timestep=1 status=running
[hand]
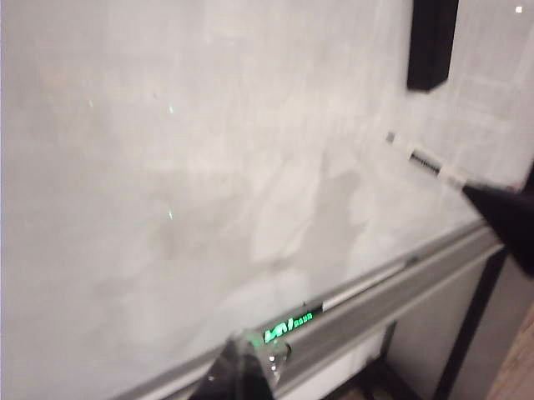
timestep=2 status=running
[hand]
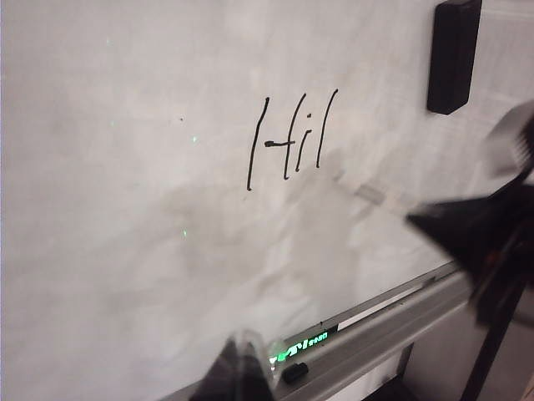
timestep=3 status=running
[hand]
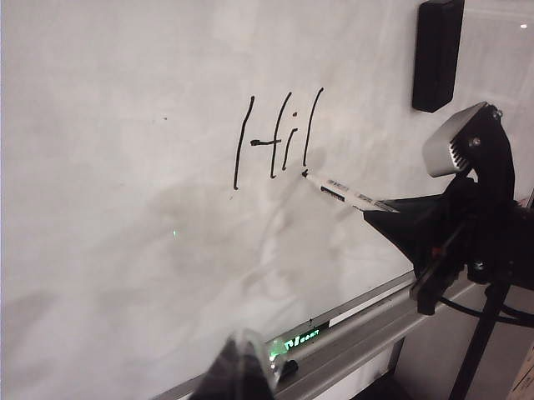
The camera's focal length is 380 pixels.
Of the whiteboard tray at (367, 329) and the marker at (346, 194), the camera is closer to the marker.
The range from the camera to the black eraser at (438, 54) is 41.9 cm.
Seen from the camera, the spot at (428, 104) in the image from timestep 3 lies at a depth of 45.8 cm.
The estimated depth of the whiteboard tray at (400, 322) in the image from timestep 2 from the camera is 61.4 cm.
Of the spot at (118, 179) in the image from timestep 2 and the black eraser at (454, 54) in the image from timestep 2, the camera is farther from the black eraser at (454, 54) in the image from timestep 2.
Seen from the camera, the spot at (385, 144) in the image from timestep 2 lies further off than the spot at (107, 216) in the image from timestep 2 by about 17.4 cm.
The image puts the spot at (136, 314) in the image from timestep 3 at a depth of 33.5 cm.
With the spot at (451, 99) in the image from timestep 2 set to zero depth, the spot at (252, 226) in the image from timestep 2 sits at -7.2 cm.
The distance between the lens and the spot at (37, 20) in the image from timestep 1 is 21.0 cm.
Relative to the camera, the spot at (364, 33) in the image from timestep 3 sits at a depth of 37.4 cm.
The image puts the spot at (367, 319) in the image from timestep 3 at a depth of 61.1 cm.
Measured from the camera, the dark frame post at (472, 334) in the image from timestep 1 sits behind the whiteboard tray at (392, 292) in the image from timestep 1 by 60.6 cm.
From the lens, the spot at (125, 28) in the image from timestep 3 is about 23.8 cm away.
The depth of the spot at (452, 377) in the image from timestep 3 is 135.4 cm.
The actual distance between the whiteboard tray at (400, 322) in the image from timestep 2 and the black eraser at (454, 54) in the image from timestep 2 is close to 40.8 cm.
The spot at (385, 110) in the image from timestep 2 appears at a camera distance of 42.6 cm.
